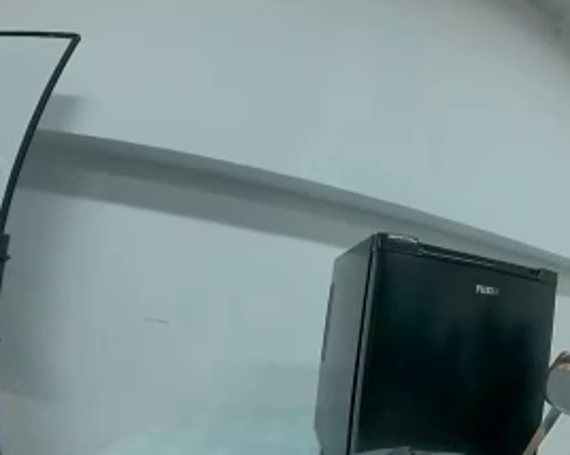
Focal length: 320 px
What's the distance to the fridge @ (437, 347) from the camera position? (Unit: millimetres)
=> 443
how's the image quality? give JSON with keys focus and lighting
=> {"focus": "soft", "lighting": "dim, cool-toned"}
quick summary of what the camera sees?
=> A black mini fridge stands at the lower right in front of a pale wall with a ledge running across it, with a thin dark curved frame at the left edge.
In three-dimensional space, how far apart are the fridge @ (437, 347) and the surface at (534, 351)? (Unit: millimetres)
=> 228
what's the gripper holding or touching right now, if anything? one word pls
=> Nothing
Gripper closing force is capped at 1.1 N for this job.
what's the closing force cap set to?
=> 1.1 N
